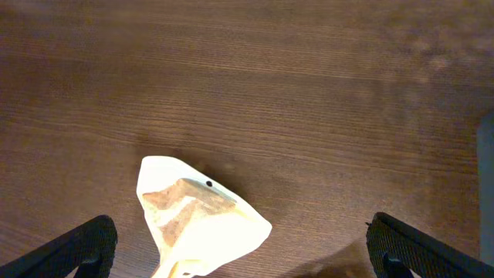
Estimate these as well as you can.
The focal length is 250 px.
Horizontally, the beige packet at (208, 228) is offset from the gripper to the left.
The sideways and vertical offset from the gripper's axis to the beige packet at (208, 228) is 3.6 cm left and 10.7 cm down.
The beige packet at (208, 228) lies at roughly 23.7 cm from the camera.
